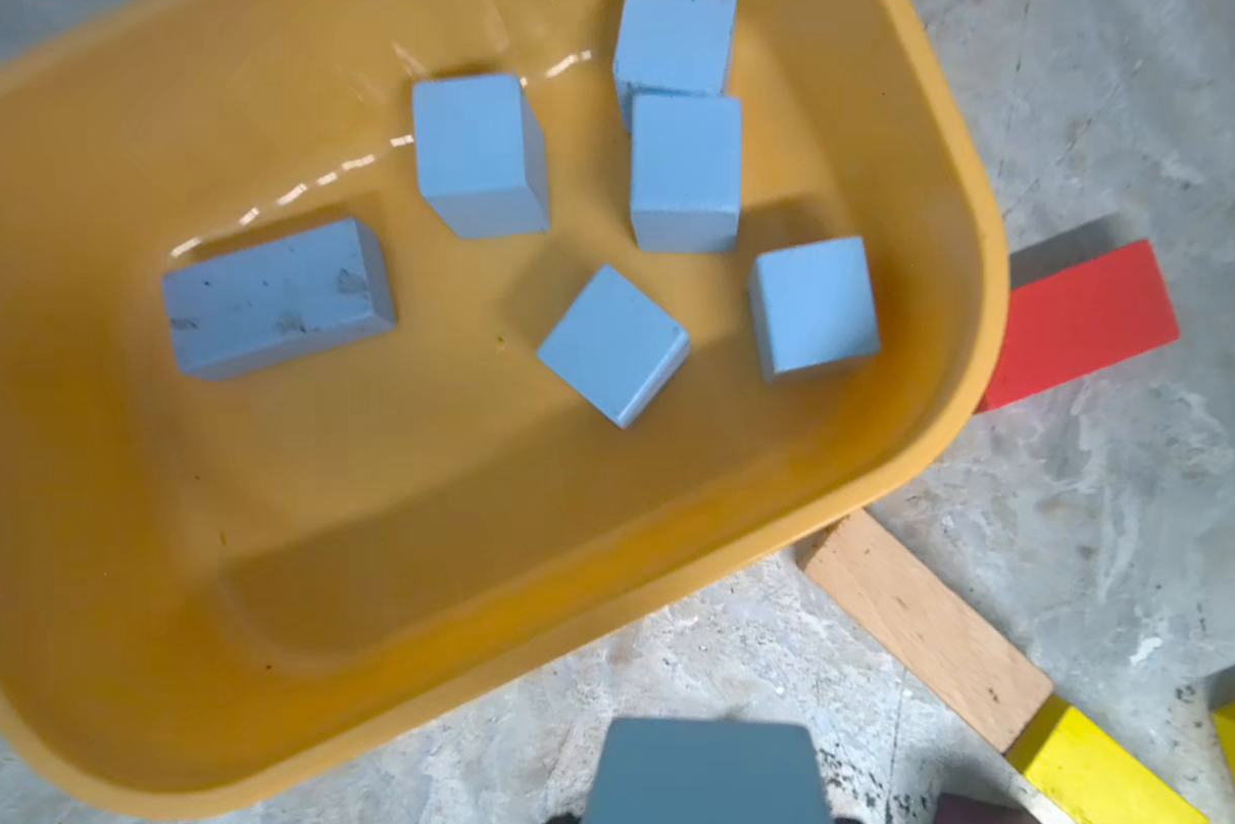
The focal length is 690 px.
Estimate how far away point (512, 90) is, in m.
0.187
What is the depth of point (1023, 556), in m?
0.215
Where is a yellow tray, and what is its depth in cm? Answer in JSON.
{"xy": [241, 573], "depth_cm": 21.2}
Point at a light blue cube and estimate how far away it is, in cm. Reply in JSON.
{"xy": [479, 135], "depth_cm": 18.7}
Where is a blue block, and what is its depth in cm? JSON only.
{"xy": [295, 296], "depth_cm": 20.0}
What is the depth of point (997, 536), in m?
0.215
